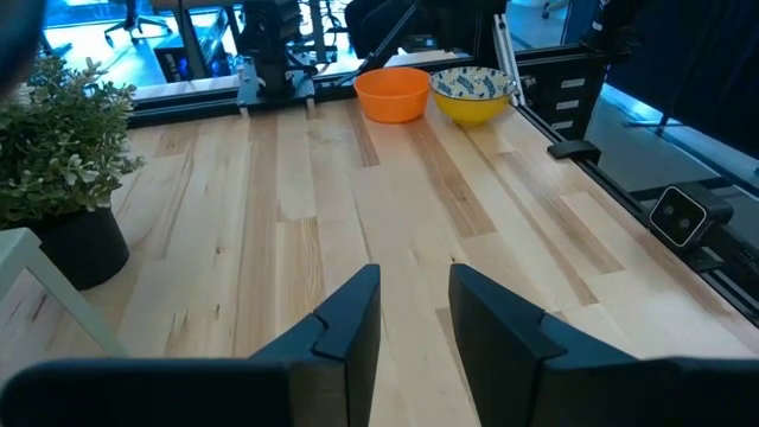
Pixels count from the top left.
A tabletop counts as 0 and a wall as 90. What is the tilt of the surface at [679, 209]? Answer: 83 deg
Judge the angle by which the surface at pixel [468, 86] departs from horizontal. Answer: 36 deg
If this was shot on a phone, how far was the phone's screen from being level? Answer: 50 deg
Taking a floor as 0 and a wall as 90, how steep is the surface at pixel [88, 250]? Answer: 76 deg
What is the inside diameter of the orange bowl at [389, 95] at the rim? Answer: 4.2 inches
